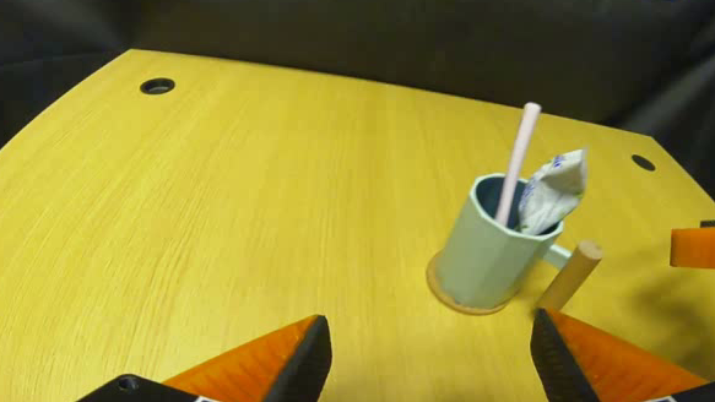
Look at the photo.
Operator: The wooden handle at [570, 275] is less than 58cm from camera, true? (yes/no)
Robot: yes
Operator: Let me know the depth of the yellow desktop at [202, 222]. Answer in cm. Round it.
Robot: 36cm
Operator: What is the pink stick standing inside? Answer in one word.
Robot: Mug
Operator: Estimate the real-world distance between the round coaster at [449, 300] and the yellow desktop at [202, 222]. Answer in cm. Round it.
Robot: 24cm
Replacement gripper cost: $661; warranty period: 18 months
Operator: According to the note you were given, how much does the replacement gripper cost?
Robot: $661
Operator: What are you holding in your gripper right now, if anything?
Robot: Nothing, it looks empty
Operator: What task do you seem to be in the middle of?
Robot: Reaching toward the mug
